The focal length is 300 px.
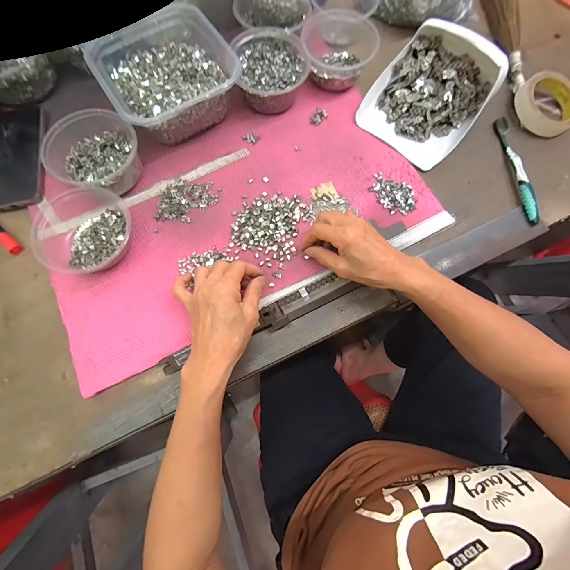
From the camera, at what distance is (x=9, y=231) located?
0.412m

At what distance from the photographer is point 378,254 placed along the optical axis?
1.085 ft

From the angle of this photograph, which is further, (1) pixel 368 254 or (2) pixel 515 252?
(2) pixel 515 252

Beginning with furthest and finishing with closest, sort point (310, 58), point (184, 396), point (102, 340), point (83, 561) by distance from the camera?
point (83, 561)
point (310, 58)
point (102, 340)
point (184, 396)

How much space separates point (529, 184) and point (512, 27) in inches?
12.05

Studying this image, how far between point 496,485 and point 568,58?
0.735 m

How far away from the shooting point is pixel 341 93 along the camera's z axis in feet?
1.574

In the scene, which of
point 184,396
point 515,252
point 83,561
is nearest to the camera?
point 184,396

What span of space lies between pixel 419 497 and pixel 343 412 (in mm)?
280

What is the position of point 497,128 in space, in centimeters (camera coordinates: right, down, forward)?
(33.7, -24.8, 47.1)

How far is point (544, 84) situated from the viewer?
0.482 m

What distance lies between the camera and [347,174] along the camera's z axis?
0.439 meters

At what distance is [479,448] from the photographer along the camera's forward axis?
0.454 meters

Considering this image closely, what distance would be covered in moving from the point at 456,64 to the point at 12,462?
2.516 feet

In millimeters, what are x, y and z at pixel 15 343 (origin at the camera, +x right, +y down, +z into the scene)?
(-342, 74, 377)

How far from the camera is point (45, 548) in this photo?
1.922 feet

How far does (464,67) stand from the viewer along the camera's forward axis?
43.1 centimetres

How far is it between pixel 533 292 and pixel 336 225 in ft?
2.711

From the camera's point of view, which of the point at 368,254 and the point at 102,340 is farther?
the point at 102,340

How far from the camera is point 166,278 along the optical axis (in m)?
0.393

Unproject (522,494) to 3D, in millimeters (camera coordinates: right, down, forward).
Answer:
(200, 176, 251)

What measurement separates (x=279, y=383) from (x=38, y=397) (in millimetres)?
369
